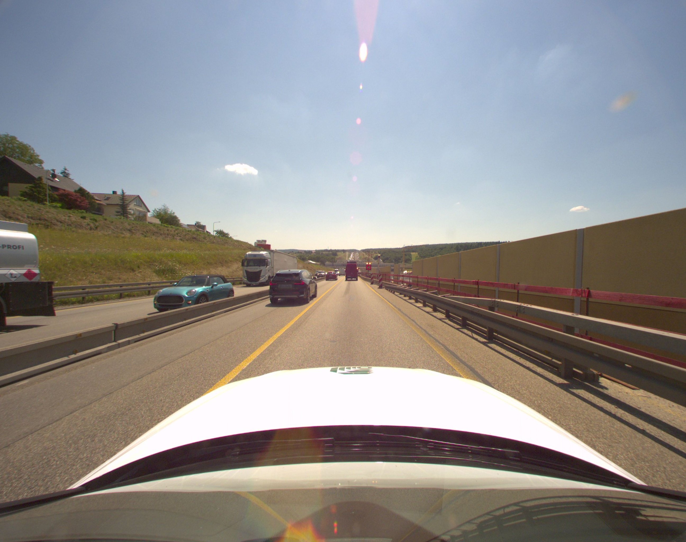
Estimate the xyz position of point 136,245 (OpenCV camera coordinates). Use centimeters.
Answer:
(-2987, -337, 3623)

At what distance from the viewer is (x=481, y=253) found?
15842 mm

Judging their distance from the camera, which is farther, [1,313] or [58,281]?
[58,281]

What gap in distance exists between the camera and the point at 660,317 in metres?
6.62

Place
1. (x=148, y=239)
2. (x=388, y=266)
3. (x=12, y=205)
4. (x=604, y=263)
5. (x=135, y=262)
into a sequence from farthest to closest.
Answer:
(x=388, y=266) → (x=148, y=239) → (x=12, y=205) → (x=135, y=262) → (x=604, y=263)

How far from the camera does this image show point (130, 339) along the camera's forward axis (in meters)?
5.53

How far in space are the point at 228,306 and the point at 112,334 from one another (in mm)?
4933

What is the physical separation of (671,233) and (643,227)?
0.70 meters

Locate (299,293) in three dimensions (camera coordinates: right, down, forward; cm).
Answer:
(-212, 103, 1123)

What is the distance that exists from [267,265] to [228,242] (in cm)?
5544

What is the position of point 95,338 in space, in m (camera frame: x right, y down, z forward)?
(-4.80, 1.28, 4.88)

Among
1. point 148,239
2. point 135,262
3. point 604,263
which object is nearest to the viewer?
point 604,263

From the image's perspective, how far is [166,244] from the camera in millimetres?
44398

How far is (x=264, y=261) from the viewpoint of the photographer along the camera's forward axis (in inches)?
1161

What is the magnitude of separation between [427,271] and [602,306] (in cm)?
1901

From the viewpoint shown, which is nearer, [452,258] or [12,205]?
[452,258]

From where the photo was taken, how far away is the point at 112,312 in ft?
32.8

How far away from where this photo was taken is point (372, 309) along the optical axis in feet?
32.6

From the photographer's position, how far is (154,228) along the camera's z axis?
4972 centimetres

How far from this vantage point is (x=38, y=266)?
7.39 metres

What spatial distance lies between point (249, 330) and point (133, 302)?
35.7ft

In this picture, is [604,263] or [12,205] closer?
[604,263]

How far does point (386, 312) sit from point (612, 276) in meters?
6.98
